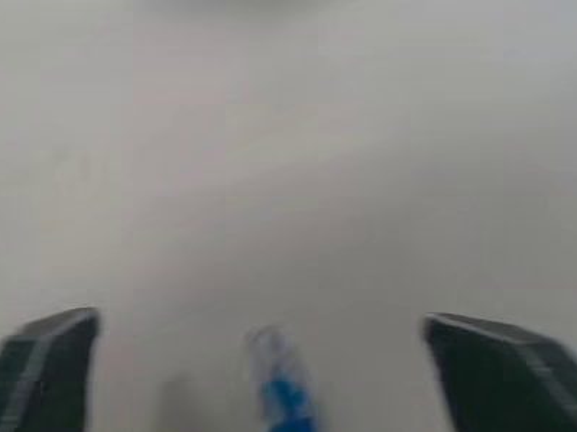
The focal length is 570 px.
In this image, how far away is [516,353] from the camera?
0.078 m

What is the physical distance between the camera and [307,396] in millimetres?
117

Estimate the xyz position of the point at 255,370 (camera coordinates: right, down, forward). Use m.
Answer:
(-0.007, 0.033, 0.119)

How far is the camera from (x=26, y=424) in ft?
0.198

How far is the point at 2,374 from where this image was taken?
0.065 meters

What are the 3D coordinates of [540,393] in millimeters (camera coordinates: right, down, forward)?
(31, 22, 72)

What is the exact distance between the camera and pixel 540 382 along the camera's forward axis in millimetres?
73

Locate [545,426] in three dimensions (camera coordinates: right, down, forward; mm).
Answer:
(31, 26, 71)

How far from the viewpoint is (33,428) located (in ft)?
0.203

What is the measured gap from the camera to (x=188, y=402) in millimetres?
113

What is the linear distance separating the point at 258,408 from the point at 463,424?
0.042 m

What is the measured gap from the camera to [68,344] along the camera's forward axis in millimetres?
78

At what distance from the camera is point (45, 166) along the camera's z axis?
0.145 m
